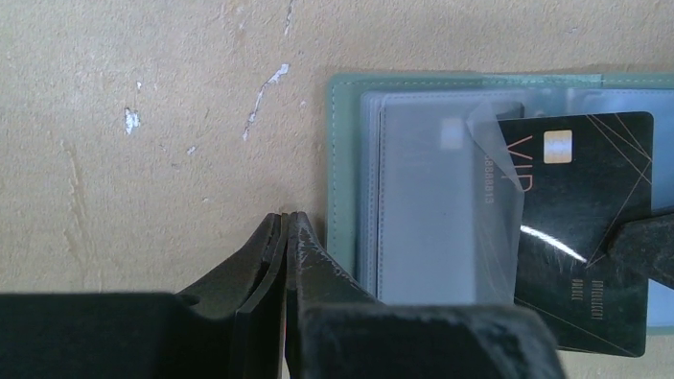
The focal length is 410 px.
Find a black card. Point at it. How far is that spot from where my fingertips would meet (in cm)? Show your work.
Where the fingertips would meet: at (288, 222), depth ≈ 14.8 cm
Black card: at (582, 153), depth ≈ 13.4 cm
Ahead = object depth - fingertip depth = 13.4 - 14.8 = -1.4 cm
Right of the fingertips ≈ 9.7 cm
Down from the fingertips ≈ -2.5 cm
Distance = √(ahead² + right² + down²) = √((-1.4)² + 9.7² + (-2.5)²) = 10.1 cm
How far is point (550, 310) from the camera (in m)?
0.14
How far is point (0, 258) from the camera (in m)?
0.15
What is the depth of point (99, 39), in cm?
13.8
